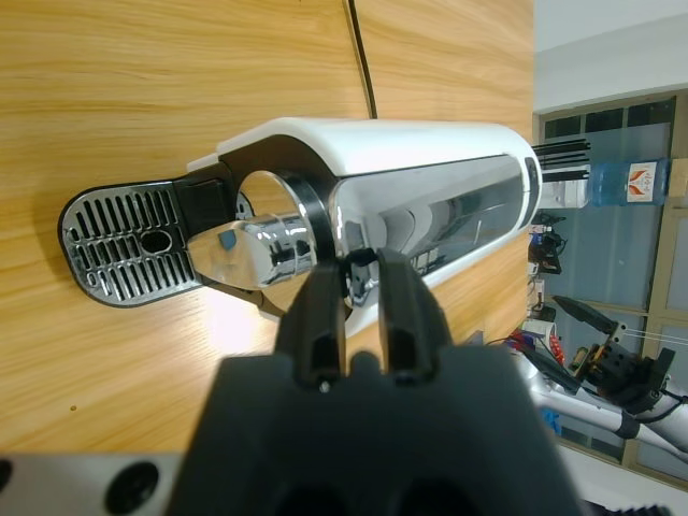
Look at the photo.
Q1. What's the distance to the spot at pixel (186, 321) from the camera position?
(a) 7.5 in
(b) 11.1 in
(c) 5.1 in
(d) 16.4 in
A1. b

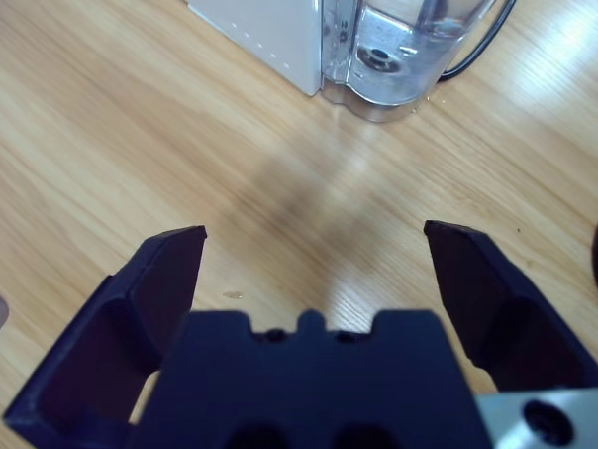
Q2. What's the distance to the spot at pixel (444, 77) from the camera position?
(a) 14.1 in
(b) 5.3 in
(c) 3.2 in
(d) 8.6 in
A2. d

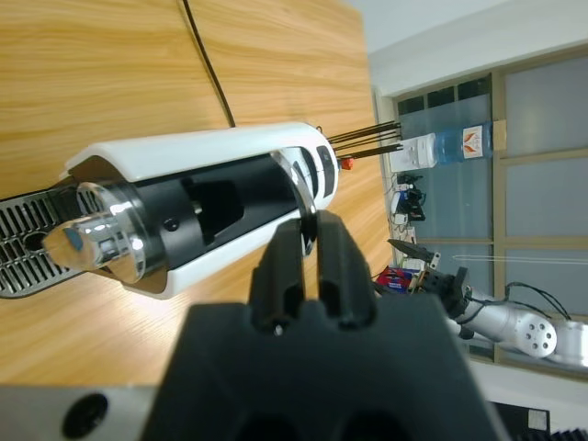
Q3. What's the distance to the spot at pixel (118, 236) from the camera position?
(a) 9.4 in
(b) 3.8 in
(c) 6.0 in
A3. c

